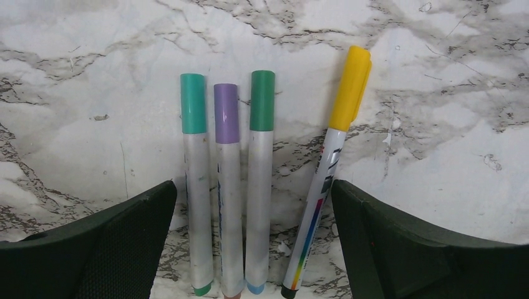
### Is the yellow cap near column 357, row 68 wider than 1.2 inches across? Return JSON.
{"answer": false}

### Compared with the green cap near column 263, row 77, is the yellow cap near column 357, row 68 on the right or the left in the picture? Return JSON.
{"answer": "right"}

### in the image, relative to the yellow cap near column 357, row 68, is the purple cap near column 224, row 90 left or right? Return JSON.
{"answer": "left"}

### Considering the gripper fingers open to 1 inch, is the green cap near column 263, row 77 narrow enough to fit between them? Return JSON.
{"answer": true}

